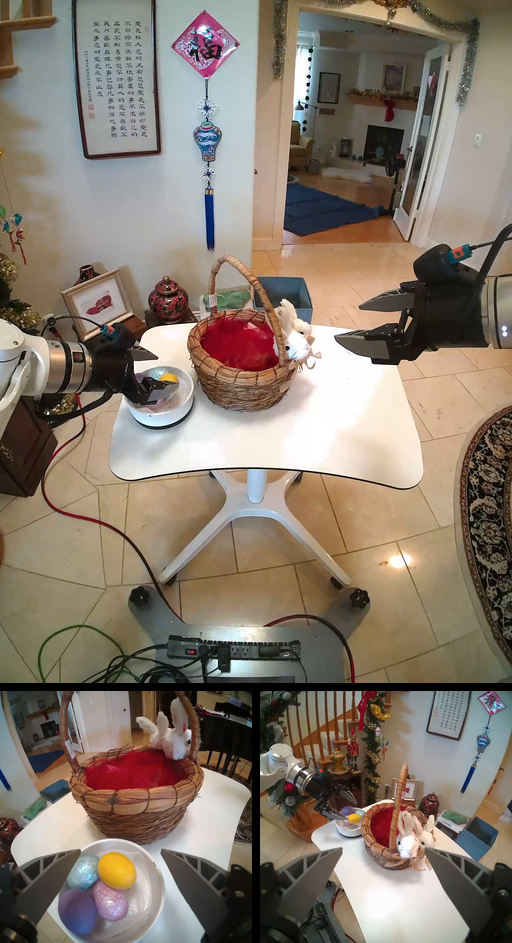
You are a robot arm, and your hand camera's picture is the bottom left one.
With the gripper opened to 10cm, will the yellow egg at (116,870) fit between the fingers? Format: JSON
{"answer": true}

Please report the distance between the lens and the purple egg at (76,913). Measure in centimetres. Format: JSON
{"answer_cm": 11.0}

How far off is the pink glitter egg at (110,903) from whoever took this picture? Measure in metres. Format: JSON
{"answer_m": 0.131}

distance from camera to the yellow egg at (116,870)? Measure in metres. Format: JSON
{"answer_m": 0.134}

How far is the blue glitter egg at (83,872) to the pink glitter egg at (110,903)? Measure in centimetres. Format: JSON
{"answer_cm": 5.0}

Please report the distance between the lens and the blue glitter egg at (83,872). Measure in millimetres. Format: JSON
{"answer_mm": 154}

